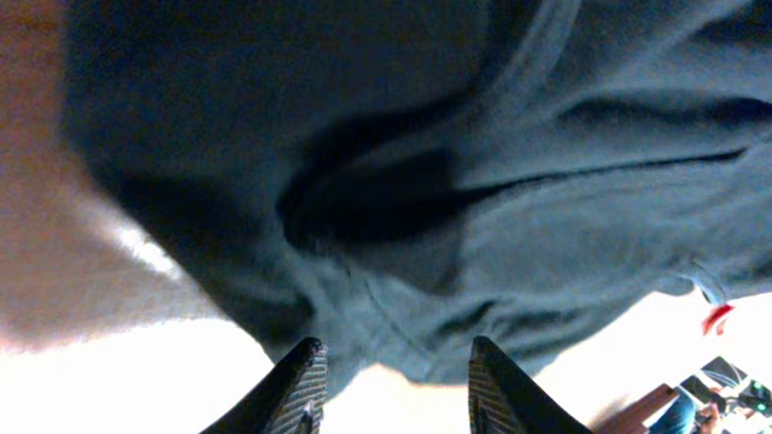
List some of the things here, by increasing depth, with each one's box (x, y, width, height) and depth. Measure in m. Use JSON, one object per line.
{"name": "dark blue cloth", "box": [63, 0, 709, 394], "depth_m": 0.084}
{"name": "red and black object", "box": [702, 305, 33, 31], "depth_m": 0.438}

